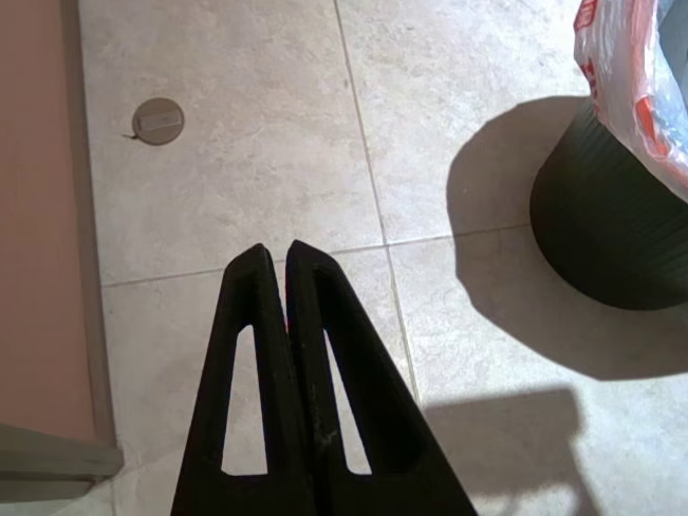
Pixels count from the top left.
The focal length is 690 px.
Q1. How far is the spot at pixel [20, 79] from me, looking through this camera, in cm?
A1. 50.9 centimetres

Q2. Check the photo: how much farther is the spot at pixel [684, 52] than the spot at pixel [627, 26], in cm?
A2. 8.5 centimetres

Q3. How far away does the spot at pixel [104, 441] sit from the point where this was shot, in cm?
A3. 57.7 centimetres

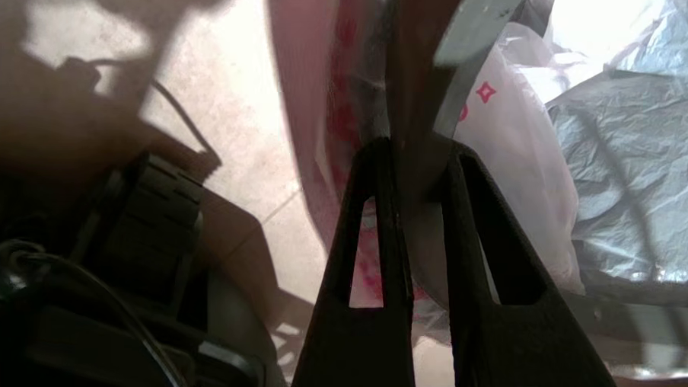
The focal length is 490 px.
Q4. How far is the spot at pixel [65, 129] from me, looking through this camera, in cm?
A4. 43.5 centimetres

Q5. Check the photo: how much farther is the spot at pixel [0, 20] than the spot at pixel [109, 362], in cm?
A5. 9.0 centimetres

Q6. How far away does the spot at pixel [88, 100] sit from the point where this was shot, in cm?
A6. 41.6 centimetres

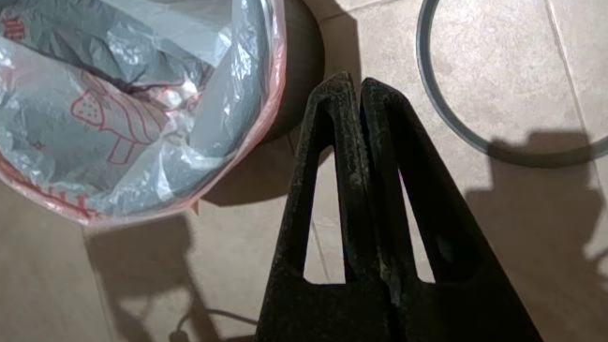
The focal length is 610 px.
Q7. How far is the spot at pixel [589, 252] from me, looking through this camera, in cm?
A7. 62.0 centimetres

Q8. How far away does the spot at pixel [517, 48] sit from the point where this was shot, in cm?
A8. 61.0 centimetres

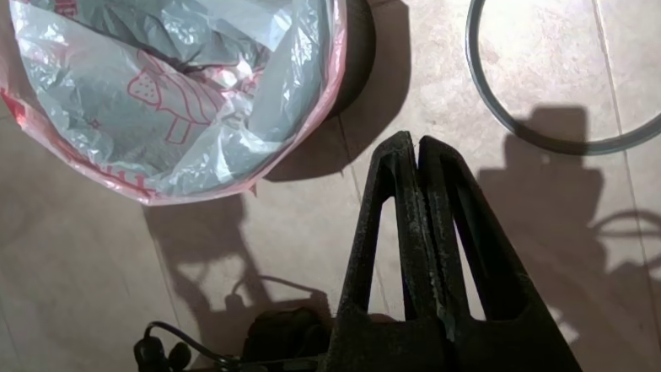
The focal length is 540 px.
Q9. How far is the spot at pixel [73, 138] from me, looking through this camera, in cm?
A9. 46.0 centimetres

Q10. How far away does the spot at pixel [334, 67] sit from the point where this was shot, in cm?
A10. 38.5 centimetres

